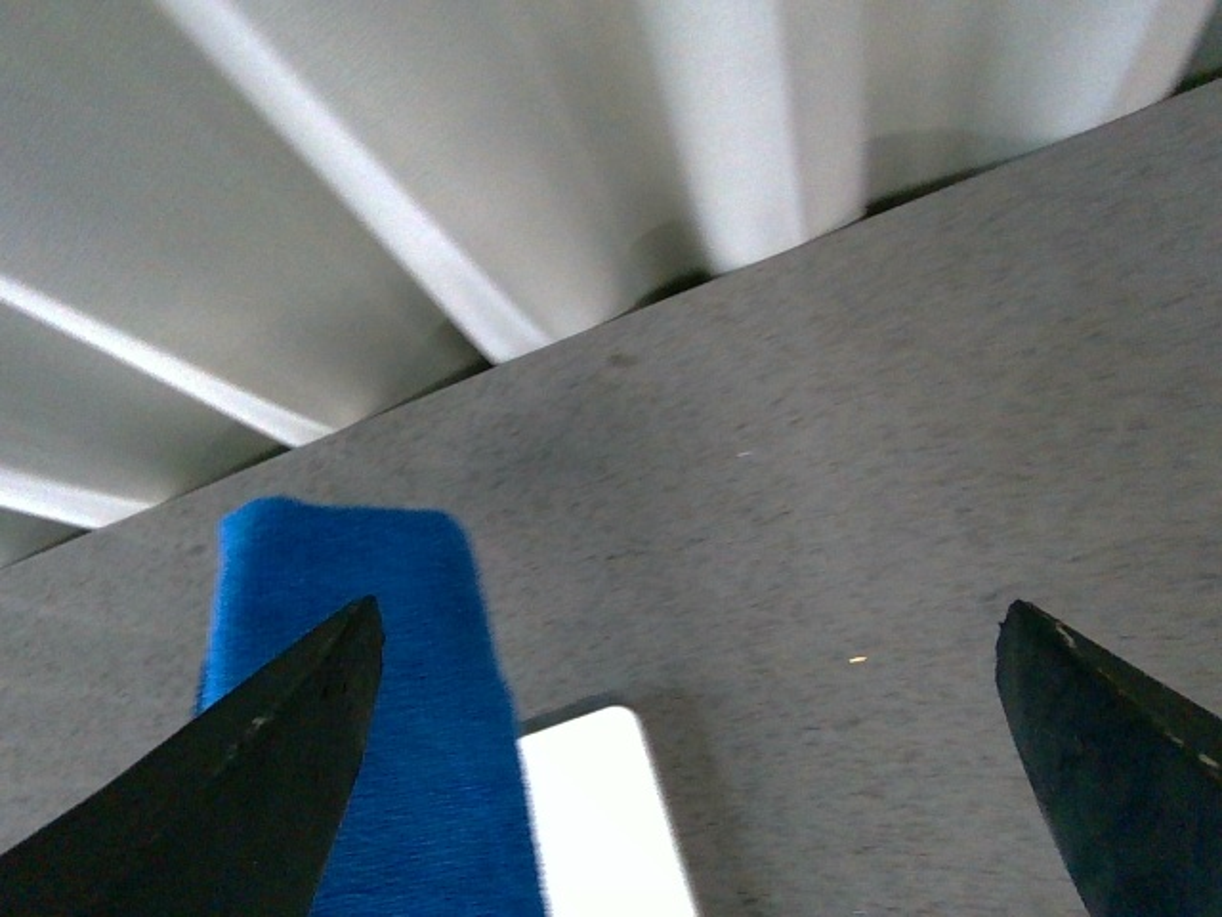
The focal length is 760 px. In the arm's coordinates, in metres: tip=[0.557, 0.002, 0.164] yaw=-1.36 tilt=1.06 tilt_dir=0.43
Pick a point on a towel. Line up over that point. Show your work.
Towel: pixel (434, 831)
Going straight down, the gripper lands at: (834, 796)
Gap right in the picture ≈ -0.098 m
Gap up in the picture ≈ -0.019 m
Picture right, in the arm's axes = (cos(yaw), sin(yaw)) = (cos(-1.36), sin(-1.36)) = (0.209, -0.978)
Picture up, in the arm's axes = (-sin(yaw), cos(yaw)) = (0.978, 0.209)
Move = gap right * picture right + gap up * picture up = -0.098 * (0.209, -0.978) + (-0.019) * (0.978, 0.209) = (-0.039, 0.092) m
New position = tip + move = (0.557, 0.002) + (-0.039, 0.092) = (0.518, 0.094) m
Distance to move = sqrt((-0.039)^2 + 0.092^2) = 0.100 m
Already lined up (within 0.02 m)? 0.100 >= 0.02, so no
